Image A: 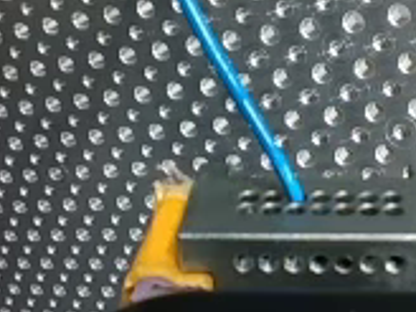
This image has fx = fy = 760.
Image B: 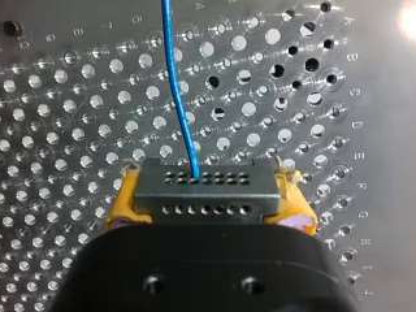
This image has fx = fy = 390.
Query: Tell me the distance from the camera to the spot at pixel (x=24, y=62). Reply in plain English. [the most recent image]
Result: 10.5 in.
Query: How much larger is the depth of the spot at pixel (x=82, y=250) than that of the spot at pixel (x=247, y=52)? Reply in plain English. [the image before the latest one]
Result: Depth difference is 4.9 in.
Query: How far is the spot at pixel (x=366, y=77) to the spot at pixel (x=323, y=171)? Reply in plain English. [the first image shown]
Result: Somewhere around 2.1 in.
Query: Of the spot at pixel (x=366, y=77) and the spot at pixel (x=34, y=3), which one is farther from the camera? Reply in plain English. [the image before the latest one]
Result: That would be the spot at pixel (x=34, y=3).
